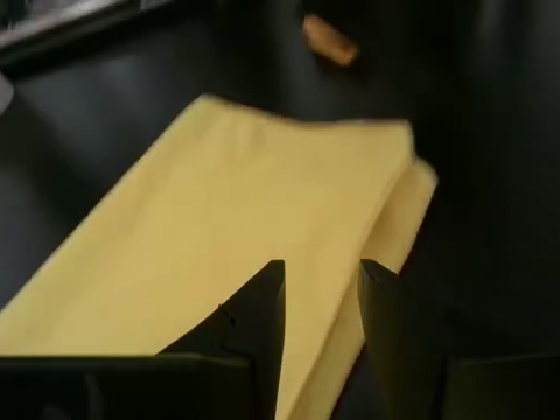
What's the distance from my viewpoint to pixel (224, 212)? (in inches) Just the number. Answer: 9.3
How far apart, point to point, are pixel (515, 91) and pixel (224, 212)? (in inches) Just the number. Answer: 7.6
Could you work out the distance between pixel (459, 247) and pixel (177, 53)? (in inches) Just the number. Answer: 13.5
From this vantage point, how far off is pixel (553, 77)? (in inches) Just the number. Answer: 8.8
